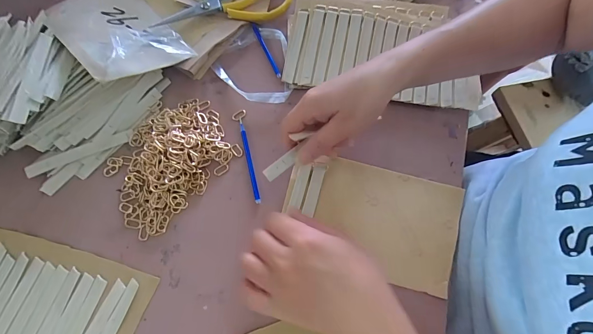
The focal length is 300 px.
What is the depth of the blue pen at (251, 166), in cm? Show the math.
Edges: (239, 118), (258, 203)
Real size across the view ~ 10.0 cm
Size in pixels = sqrt((258 - 239)**2 + (203 - 118)**2) = 87 px
Distance = focal length * real size / size in pixels = 300 * 10.0 / 87 = 34.5 cm
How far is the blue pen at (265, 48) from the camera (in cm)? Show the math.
Edges: (253, 22), (279, 78)
Real size across the view ~ 8.2 cm
Size in pixels = sqrt((279 - 253)**2 + (78 - 22)**2) = 62 px
Distance = focal length * real size / size in pixels = 300 * 8.2 / 62 = 39.7 cm
